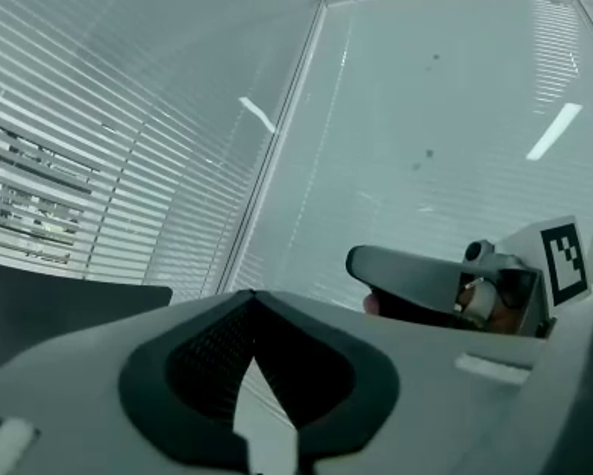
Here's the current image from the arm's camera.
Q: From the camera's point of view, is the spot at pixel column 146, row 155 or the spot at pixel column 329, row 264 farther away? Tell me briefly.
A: The more distant is the spot at pixel column 329, row 264.
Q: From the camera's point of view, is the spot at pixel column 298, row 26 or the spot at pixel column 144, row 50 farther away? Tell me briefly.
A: The more distant is the spot at pixel column 298, row 26.
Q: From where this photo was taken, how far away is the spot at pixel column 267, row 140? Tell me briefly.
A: Approximately 27.7 in.
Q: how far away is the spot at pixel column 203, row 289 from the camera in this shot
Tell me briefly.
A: Depth: 26.4 in.
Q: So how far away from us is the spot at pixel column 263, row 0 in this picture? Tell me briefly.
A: About 18.5 in.
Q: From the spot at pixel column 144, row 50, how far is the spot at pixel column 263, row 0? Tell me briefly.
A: I'd say 18.2 in.
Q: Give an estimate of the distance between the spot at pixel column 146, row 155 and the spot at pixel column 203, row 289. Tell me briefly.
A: That's roughly 17.0 in.
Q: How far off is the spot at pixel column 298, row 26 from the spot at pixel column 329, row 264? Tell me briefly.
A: Straight line: 33.9 in.
